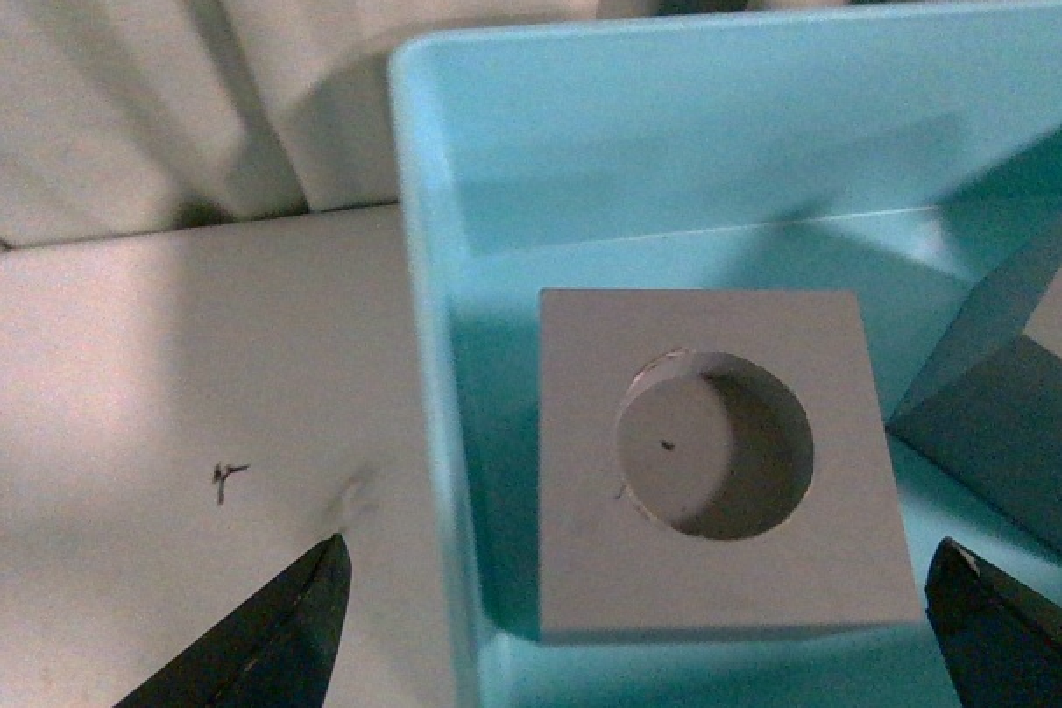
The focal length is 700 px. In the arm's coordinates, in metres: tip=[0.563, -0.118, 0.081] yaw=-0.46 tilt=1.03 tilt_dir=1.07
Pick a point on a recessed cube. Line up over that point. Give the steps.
Recessed cube: pixel (719, 486)
Going straight down, the gripper lands at: (572, 630)
Gap right in the picture ≈ 0.038 m
Gap up in the picture ≈ 0.038 m
Picture right, in the arm's axes = (cos(yaw), sin(yaw)) = (cos(-0.46), sin(-0.46)) = (0.896, -0.444)
Picture up, in the arm's axes = (-sin(yaw), cos(yaw)) = (0.444, 0.896)
Move = gap right × picture right + gap up × picture up = 0.038 × (0.896, -0.444) + 0.038 × (0.444, 0.896) = (0.051, 0.017) m
Target = tip + move = (0.563, -0.118) + (0.051, 0.017) = (0.614, -0.101) m
Length of the move = √(0.051² + 0.017²) = 0.054 m
Lined up already (within 0.02 m)? 0.054 ≥ 0.02, so no
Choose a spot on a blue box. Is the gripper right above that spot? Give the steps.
Blue box: pixel (873, 151)
Going straight down, the gripper lands at: (572, 630)
Gap right in the picture ≈ 0.123 m
Gap up in the picture ≈ 0.194 m
Picture right, in the arm's axes = (cos(yaw), sin(yaw)) = (cos(-0.46), sin(-0.46)) = (0.896, -0.444)
Picture up, in the arm's axes = (-sin(yaw), cos(yaw)) = (0.444, 0.896)
Move = gap right × picture right + gap up × picture up = 0.123 × (0.896, -0.444) + 0.194 × (0.444, 0.896) = (0.196, 0.119) m
Target = tip + move = (0.563, -0.118) + (0.196, 0.119) = (0.759, 0.001) m
Length of the move = √(0.196² + 0.119²) = 0.229 m
Lined up (within 0.02 m)? 0.229 ≥ 0.02, so no
